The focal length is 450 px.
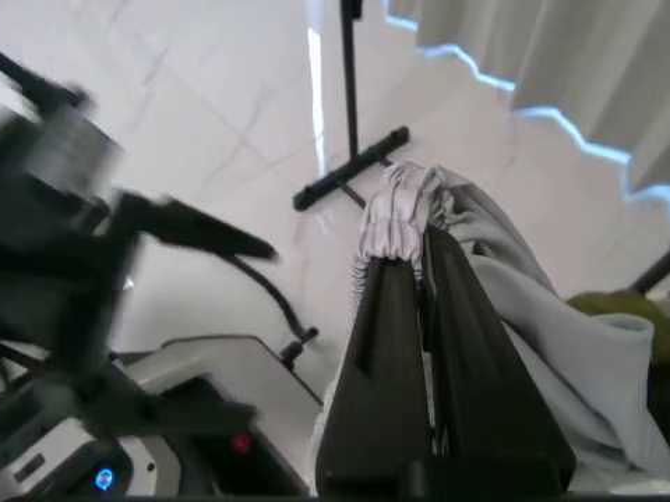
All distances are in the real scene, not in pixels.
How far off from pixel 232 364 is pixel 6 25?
5.600 feet

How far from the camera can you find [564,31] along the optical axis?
1.12 m

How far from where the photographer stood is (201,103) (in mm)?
1454

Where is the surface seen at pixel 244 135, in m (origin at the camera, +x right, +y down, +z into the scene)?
(-0.264, -0.342, 1.374)

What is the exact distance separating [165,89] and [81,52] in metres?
0.38

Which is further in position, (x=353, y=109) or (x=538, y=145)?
(x=538, y=145)

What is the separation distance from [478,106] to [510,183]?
308 mm

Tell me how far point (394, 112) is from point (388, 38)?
0.36 metres

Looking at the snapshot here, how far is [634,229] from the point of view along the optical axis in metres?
1.12

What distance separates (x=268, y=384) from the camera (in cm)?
73.3

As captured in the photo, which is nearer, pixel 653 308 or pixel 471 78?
pixel 653 308

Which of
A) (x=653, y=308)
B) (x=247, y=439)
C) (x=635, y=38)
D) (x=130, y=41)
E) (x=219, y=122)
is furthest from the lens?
(x=130, y=41)

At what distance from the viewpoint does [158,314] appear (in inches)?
42.32

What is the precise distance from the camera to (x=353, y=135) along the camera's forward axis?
3.789 ft

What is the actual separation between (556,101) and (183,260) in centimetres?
113.3

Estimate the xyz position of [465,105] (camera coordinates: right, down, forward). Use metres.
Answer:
(0.411, -0.457, 1.386)

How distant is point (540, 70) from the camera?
122.7cm

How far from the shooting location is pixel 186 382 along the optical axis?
75.1 centimetres

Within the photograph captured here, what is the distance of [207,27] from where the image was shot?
1.65 meters

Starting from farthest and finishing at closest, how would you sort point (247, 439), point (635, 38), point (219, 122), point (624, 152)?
point (219, 122) → point (624, 152) → point (635, 38) → point (247, 439)

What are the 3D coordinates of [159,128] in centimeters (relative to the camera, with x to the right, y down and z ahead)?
(-52.0, -36.5, 140.2)

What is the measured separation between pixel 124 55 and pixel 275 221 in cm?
89.7
